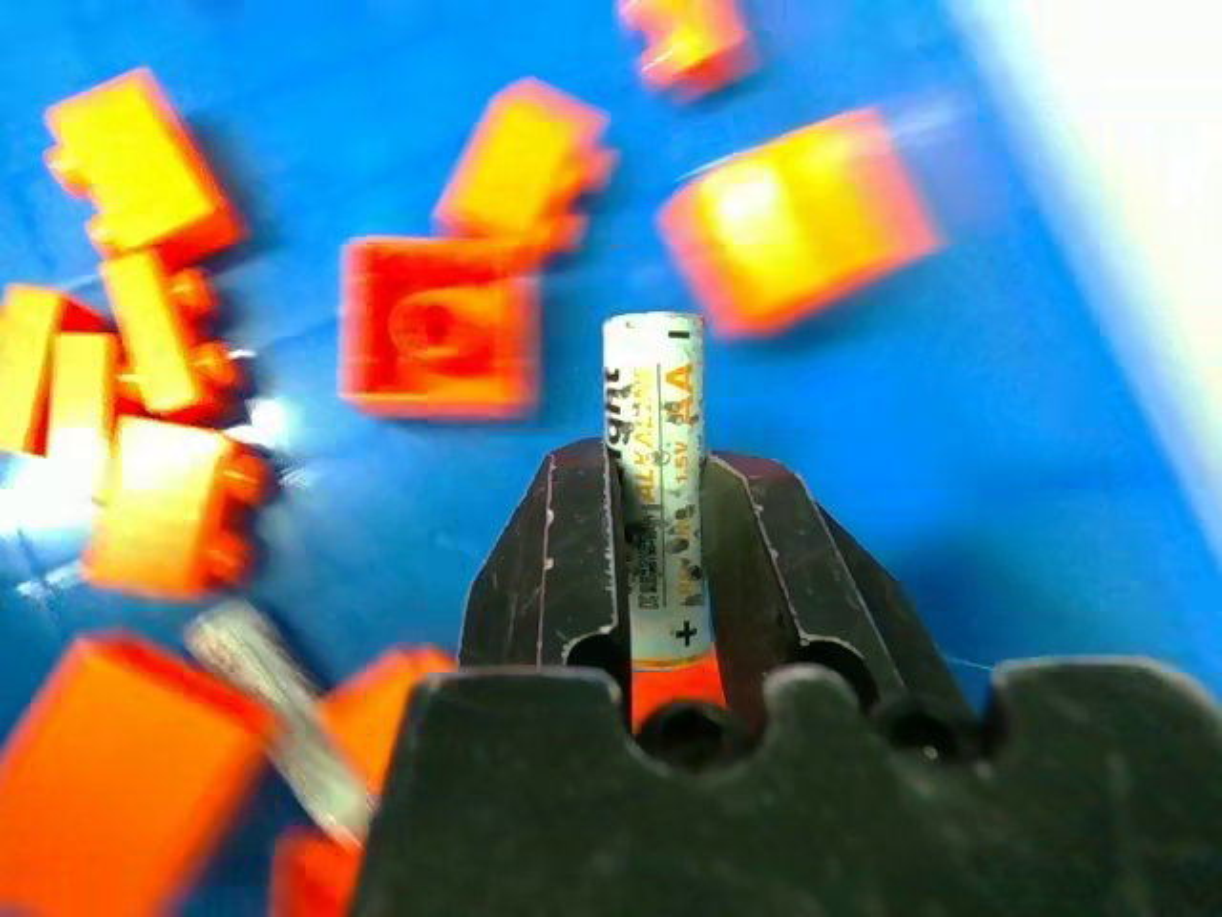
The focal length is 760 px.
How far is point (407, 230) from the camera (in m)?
0.177
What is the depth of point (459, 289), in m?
0.163
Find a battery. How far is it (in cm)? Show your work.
Position in the image: (652, 348)
Endpoints: (651, 312), (664, 669)
Apparent span = √((664 - 651)² + (669 - 312)²) = 357 px
Actual span ≈ 4.9 cm
Depth = focal length × actual span / apparent span = 760 × 4.9 / 357 = 10.4 cm
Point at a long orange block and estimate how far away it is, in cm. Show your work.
Position in the image: (180, 482)
Endpoints: (159, 597), (197, 429)
Apparent span = √((197 - 159)² + (597 - 429)²) = 172 px
Actual span ≈ 3.4 cm
Depth = focal length × actual span / apparent span = 760 × 3.4 / 172 = 15.0 cm
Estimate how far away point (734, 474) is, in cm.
9.2
